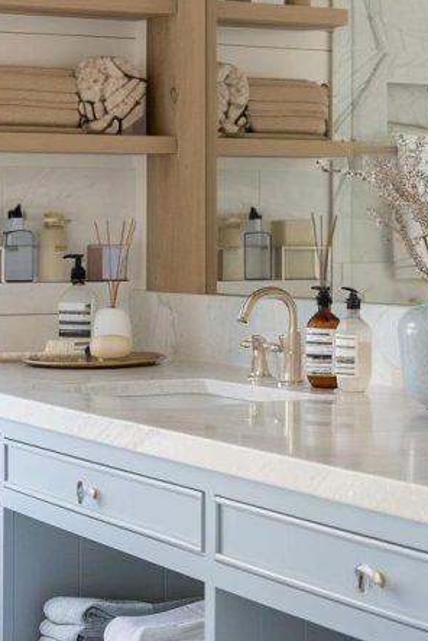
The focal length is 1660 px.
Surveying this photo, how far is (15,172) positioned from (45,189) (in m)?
0.09

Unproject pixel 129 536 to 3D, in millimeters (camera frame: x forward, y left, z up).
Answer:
(2573, 129, -332)

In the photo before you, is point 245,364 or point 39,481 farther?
point 245,364

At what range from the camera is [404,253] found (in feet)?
10.1

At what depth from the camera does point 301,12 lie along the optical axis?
3.40 m

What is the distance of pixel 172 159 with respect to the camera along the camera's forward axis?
3934 mm

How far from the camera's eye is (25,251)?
3.99 metres

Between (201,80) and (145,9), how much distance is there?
23cm

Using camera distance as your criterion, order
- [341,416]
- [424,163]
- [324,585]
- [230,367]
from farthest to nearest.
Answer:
[230,367] → [424,163] → [341,416] → [324,585]

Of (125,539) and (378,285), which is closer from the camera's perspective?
(125,539)

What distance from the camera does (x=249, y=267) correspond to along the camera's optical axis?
365cm

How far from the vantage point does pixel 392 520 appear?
1.90m

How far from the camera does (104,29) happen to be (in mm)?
4065

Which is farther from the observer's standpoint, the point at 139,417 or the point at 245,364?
the point at 245,364

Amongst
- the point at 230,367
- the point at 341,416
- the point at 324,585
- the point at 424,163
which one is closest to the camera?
the point at 324,585

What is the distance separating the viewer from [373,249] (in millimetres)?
3156

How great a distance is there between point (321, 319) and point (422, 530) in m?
1.17

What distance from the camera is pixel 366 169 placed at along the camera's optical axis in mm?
2740

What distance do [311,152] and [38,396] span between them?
81 centimetres

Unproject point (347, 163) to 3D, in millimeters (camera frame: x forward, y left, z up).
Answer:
(3260, -264, 310)

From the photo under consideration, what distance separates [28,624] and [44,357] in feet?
2.42

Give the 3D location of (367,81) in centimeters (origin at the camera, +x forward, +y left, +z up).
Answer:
(319, -30, 46)

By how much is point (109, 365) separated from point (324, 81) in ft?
2.49
